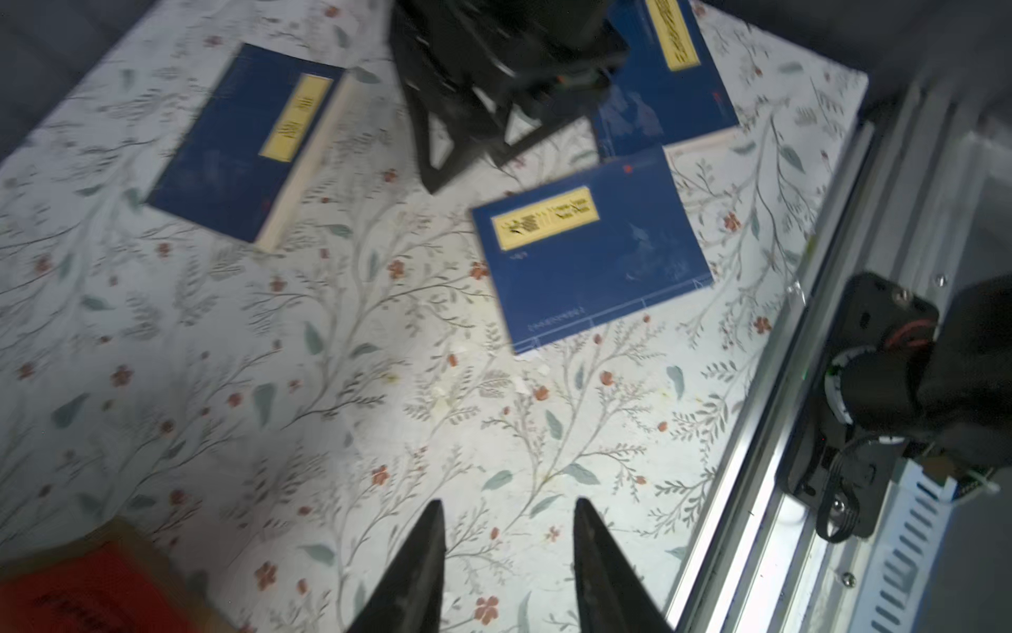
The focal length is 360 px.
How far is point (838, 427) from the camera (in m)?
0.282
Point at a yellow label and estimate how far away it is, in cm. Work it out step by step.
Pixel: (311, 88)
Edges: (273, 159), (318, 76)
Size in the image = √((318 - 273)² + (159 - 76)²) = 94 px
Real size ≈ 9.2 cm
Depth = focal length × real size / size in the image = 360 × 9.2 / 94 = 35.2 cm
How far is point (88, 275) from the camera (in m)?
0.318
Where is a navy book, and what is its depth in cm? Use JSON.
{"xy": [669, 104], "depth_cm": 34.7}
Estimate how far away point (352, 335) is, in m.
0.309
